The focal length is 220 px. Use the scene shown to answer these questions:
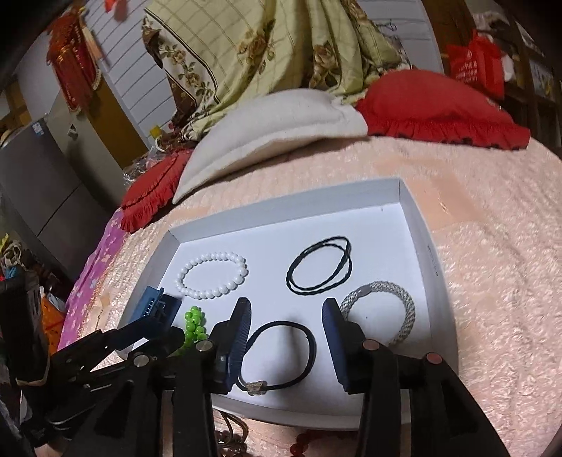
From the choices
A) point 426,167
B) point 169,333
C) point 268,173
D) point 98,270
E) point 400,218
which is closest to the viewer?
point 169,333

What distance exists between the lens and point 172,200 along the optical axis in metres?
0.452

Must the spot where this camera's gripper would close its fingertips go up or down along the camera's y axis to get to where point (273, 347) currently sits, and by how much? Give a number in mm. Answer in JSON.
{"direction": "down", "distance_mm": 41}

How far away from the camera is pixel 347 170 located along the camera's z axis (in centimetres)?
28.5

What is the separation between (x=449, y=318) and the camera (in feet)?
0.315

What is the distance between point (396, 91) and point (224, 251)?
0.435 meters

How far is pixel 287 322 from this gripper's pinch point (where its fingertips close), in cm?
4.5

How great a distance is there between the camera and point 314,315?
16.6 centimetres

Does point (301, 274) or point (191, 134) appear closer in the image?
point (301, 274)

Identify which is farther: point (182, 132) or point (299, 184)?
point (182, 132)

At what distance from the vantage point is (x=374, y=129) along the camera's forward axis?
0.323 meters

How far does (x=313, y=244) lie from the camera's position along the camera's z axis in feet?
0.713

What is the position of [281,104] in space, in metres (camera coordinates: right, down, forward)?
(-0.002, -0.275, 0.342)

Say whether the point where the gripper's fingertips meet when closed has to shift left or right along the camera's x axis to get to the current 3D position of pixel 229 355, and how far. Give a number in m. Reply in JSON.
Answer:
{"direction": "left", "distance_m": 0.022}

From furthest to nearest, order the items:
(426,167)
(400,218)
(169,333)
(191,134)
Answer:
(191,134) → (426,167) → (400,218) → (169,333)

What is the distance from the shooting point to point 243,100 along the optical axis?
734 millimetres

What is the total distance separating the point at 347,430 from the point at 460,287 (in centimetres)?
13.1

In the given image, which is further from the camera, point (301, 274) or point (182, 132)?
point (182, 132)

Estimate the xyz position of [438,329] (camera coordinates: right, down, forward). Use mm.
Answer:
(102, 52, 109)

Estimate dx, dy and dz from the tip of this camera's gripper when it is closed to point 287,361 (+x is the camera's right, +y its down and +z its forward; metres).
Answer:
(0.003, 0.047, 0.019)

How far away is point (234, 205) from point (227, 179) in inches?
4.95

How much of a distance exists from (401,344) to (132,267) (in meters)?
0.469

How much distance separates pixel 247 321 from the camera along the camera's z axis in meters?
0.110

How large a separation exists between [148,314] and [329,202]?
23.5cm

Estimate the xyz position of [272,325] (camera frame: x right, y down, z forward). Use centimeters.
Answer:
(-0.8, 6.3, 17.3)

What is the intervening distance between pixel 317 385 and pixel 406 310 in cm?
8.3

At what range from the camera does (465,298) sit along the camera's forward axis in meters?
0.118
